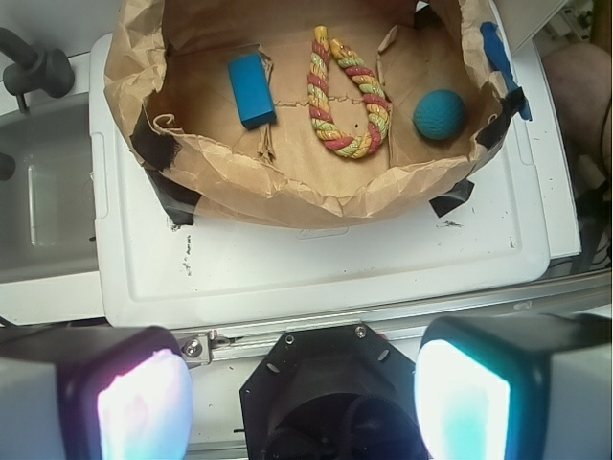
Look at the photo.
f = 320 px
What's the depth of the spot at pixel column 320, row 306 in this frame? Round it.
27 cm.
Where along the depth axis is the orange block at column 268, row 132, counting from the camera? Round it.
Orange block not found.
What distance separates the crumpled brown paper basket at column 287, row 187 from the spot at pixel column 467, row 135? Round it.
19 cm.
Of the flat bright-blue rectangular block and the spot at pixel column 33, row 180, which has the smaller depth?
The flat bright-blue rectangular block.
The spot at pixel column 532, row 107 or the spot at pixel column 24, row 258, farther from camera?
The spot at pixel column 24, row 258.
